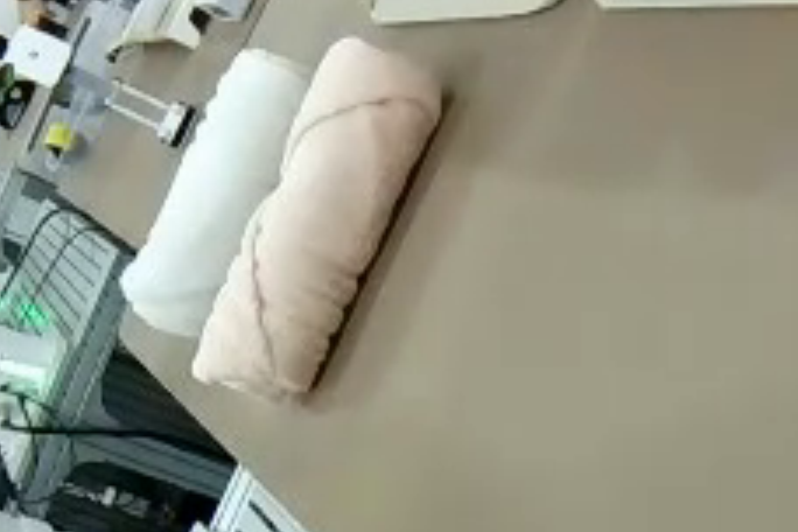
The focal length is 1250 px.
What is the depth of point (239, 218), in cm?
84.7
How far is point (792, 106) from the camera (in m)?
0.48
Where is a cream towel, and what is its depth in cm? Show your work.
Position in the image: (369, 113)
Endpoints: (247, 389), (394, 56)
Span in the image = sqrt((394 - 247)^2 + (389 - 56)^2) = 364 px
Real span ≈ 20.9 cm
Depth = focal length * real span / span in the image = 1250 * 20.9 / 364 = 71.8 cm
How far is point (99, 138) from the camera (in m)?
2.27
